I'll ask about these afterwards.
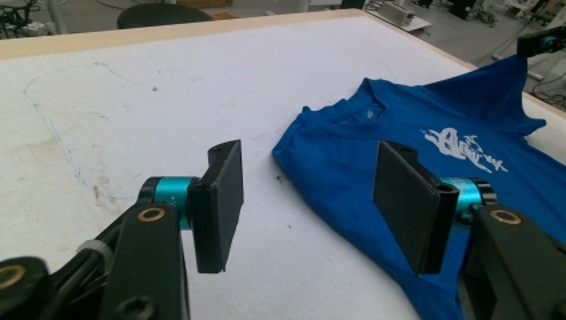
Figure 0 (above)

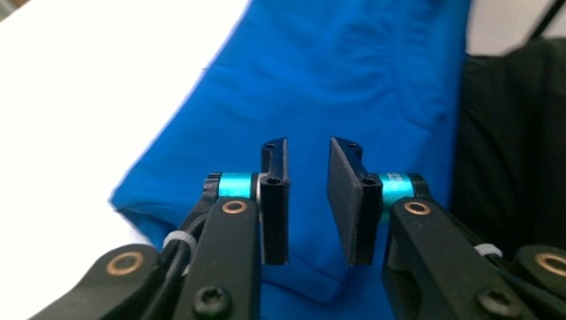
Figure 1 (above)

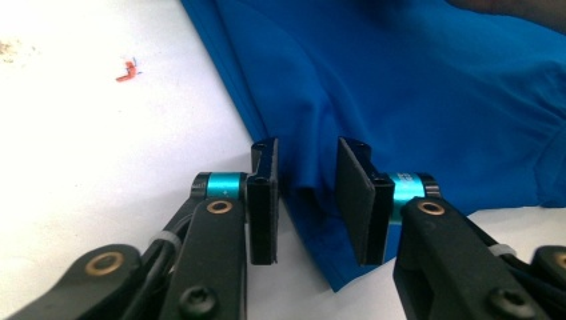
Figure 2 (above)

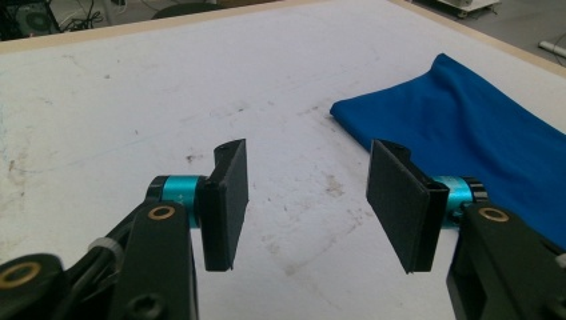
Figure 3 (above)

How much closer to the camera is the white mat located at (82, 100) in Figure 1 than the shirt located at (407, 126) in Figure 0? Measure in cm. 9.2 cm
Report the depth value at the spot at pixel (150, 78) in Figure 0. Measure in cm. 29.3 cm
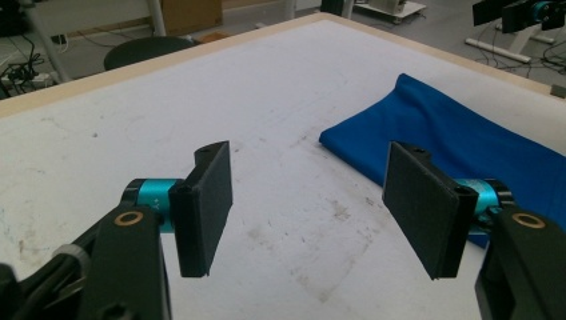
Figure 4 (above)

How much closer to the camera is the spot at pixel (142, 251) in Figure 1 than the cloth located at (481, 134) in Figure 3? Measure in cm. 22.1 cm
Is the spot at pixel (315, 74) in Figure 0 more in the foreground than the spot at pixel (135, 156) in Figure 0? no
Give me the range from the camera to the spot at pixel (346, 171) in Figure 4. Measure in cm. 28.6 cm
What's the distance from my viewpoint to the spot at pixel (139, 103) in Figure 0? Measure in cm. 26.2 cm
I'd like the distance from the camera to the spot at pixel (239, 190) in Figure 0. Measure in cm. 11.0 cm
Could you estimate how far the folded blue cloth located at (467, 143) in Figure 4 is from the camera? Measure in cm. 32.3 cm
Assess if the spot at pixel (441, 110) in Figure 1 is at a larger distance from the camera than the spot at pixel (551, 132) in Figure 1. no
